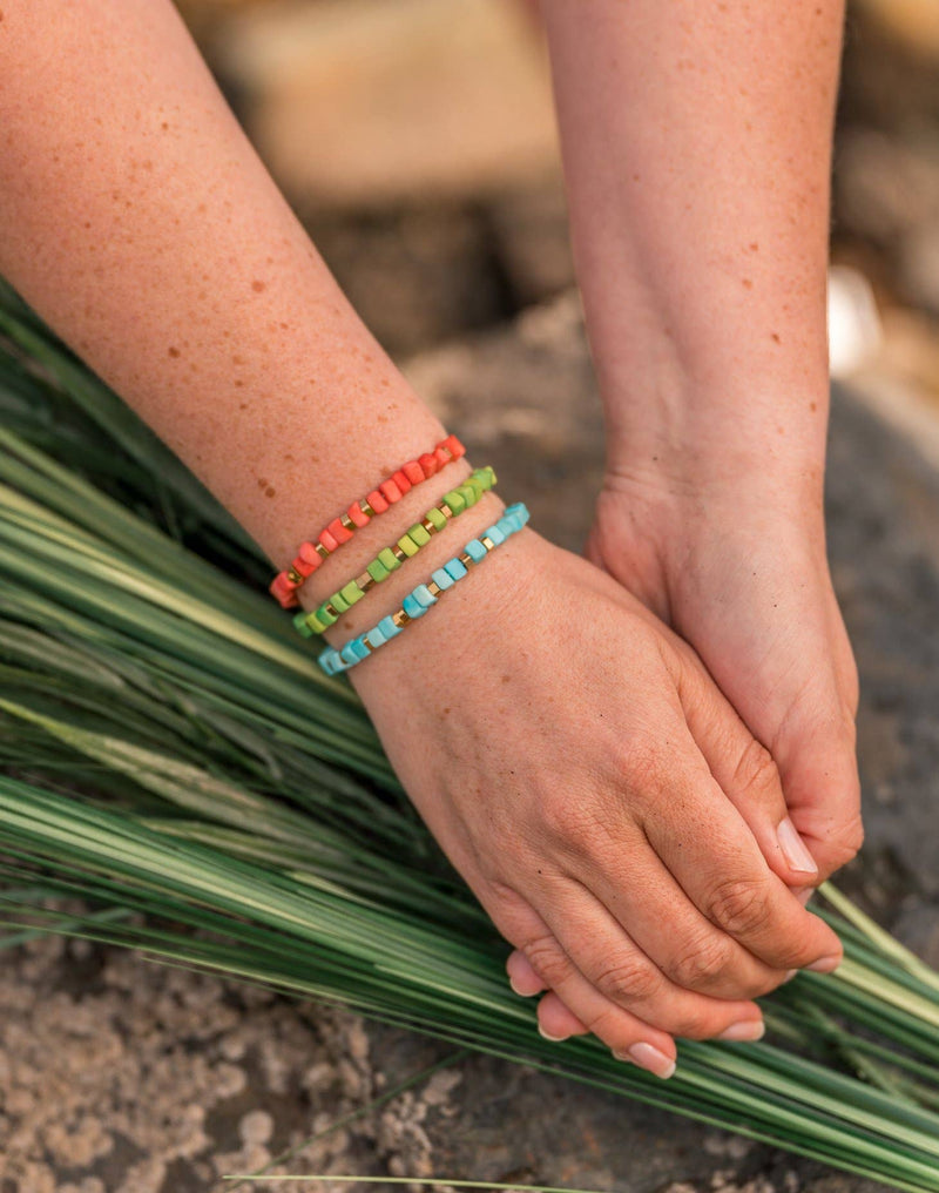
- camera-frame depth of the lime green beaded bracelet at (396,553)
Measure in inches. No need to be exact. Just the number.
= 15
